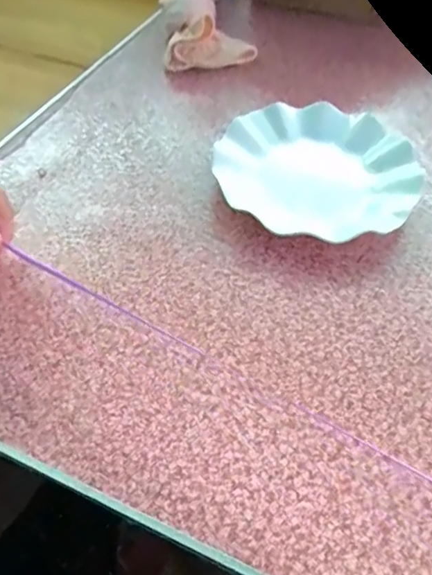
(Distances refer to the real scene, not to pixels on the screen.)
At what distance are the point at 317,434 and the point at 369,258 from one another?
0.160m

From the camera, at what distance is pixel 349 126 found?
471 mm

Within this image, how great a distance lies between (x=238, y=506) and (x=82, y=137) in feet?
1.232

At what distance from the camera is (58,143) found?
48.0 centimetres

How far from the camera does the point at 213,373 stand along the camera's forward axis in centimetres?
33.0

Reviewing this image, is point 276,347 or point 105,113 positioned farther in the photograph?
point 105,113

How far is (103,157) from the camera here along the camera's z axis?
1.533 feet

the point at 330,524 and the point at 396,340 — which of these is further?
the point at 396,340

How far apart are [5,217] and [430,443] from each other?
320 millimetres

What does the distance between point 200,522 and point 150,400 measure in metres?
0.082

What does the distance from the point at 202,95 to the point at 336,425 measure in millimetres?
385

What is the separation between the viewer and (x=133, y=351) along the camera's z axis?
0.339m

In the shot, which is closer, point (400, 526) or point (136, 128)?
point (400, 526)

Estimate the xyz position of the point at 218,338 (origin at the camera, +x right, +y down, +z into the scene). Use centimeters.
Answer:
(0.2, 3.7, 34.7)

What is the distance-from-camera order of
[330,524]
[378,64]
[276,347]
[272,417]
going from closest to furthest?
[330,524] < [272,417] < [276,347] < [378,64]

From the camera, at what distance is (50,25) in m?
1.056

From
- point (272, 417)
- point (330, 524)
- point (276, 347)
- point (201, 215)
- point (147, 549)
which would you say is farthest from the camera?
point (147, 549)

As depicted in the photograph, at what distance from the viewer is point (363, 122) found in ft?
1.544

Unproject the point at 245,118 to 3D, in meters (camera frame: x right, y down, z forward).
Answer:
(0.029, -0.163, 0.466)

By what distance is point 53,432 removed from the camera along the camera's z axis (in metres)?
0.301

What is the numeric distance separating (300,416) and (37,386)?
0.176 meters

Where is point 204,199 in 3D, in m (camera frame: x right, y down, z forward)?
(-0.011, -0.079, 0.433)

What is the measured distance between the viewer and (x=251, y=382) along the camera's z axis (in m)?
0.326
